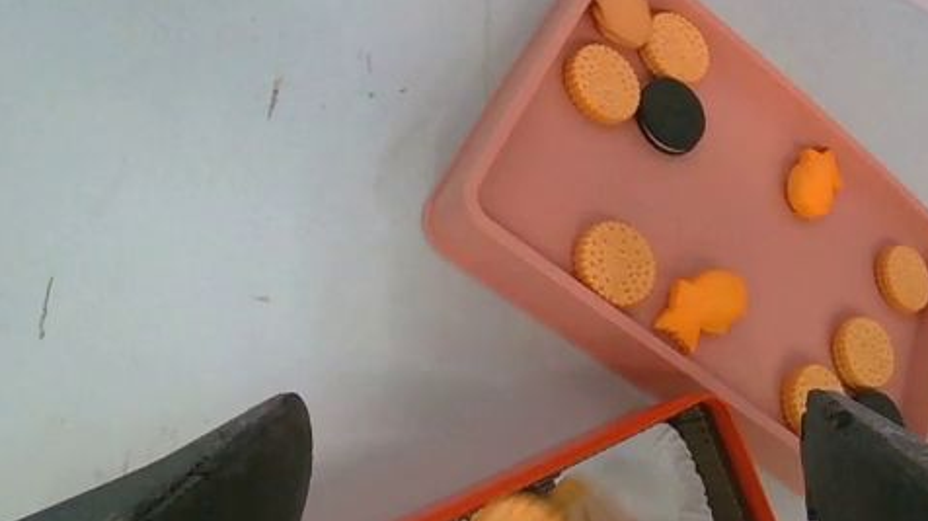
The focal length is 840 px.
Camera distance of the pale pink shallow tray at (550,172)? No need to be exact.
46 centimeters.
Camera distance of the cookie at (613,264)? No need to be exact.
45 centimeters.
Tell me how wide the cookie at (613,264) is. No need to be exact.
5 centimeters.
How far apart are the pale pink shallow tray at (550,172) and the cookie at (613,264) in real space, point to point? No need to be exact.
6 centimeters.
